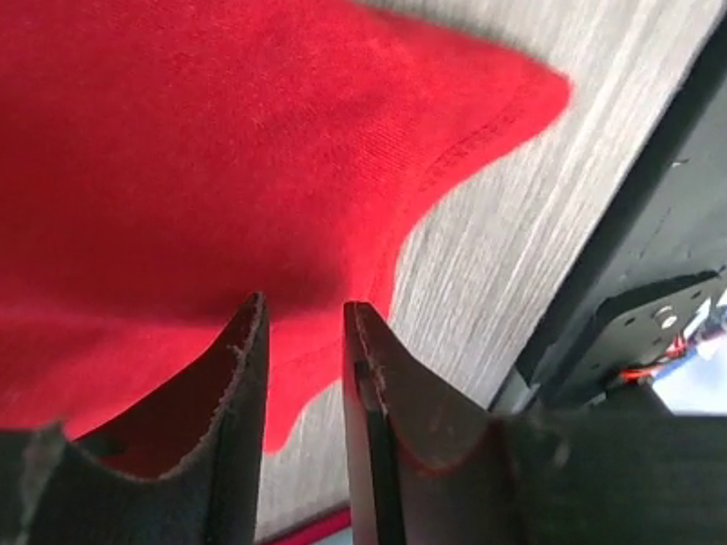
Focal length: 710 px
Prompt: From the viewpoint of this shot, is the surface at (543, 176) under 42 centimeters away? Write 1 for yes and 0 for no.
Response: 1

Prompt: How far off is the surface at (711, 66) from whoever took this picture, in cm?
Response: Roughly 20.3 centimeters.

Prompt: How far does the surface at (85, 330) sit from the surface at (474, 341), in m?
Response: Looks like 0.173 meters.

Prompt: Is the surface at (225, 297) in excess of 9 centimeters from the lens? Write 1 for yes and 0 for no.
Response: 1

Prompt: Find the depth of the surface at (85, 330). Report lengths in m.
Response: I'd say 0.146 meters.

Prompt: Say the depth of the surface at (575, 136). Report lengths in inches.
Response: 7.8 inches from the camera.

